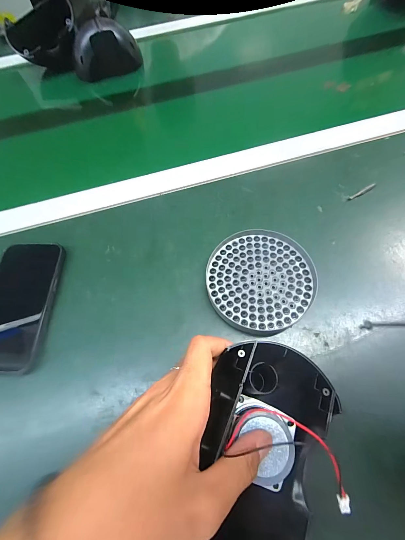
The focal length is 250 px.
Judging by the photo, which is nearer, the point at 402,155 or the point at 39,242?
the point at 39,242

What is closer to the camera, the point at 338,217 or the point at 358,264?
the point at 358,264

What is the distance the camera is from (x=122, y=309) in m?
0.282

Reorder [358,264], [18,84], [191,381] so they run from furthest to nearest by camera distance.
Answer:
[18,84], [358,264], [191,381]

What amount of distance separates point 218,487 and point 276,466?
57 mm

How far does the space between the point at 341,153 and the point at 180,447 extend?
0.407 m

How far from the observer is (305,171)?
349mm

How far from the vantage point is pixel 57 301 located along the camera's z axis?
28.1 centimetres

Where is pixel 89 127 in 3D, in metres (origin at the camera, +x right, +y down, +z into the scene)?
(-0.339, -0.429, 0.757)

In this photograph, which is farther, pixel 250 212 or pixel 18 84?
pixel 18 84

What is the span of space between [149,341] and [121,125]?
2.942 feet

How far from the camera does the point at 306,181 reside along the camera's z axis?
0.343 meters

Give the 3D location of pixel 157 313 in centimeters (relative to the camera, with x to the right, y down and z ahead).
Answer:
(-5.0, 4.9, 27.9)

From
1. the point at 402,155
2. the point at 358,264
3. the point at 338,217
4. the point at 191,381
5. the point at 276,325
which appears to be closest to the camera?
the point at 191,381

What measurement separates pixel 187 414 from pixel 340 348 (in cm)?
17.6

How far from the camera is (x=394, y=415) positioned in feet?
0.696

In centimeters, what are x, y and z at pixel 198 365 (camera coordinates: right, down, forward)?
(-0.3, 6.5, 17.1)

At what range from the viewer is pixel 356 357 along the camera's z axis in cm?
23.9

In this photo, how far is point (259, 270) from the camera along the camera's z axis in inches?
10.93

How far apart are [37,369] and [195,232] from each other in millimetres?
223

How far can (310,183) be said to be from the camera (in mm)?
341

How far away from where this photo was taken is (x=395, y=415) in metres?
0.212

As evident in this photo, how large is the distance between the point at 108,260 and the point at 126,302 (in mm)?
61
